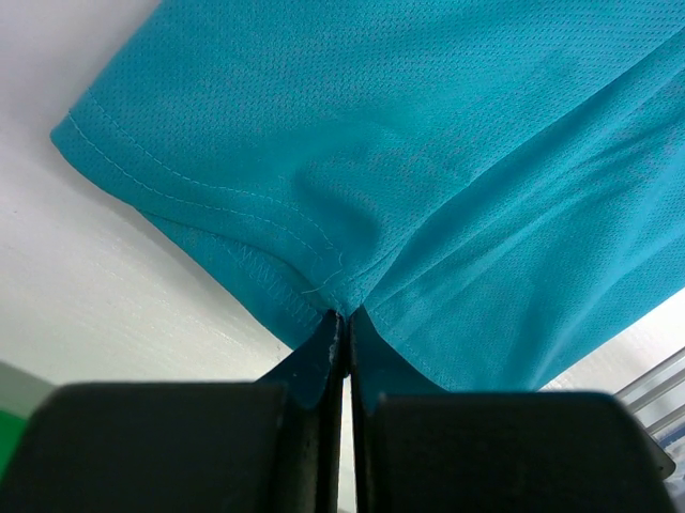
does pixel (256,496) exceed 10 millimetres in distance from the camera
Yes
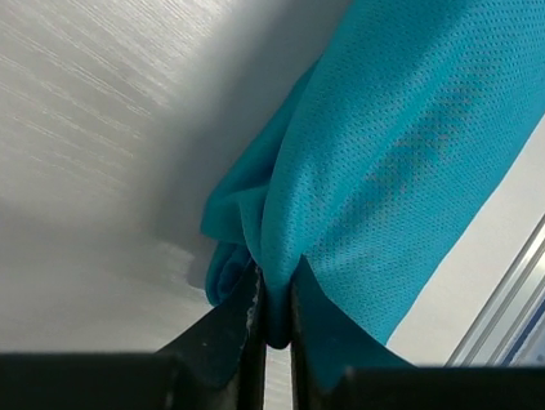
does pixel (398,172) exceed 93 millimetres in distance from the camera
Yes
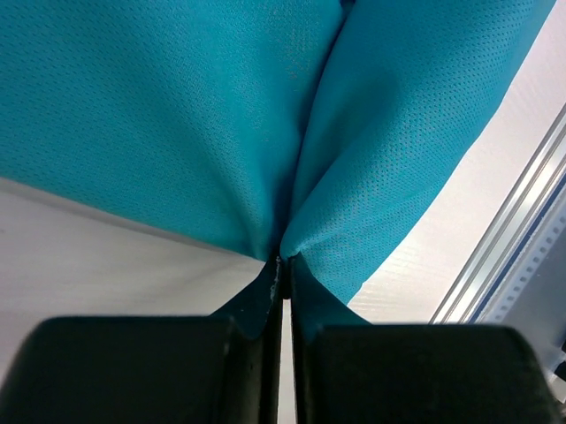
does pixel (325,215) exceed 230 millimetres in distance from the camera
No
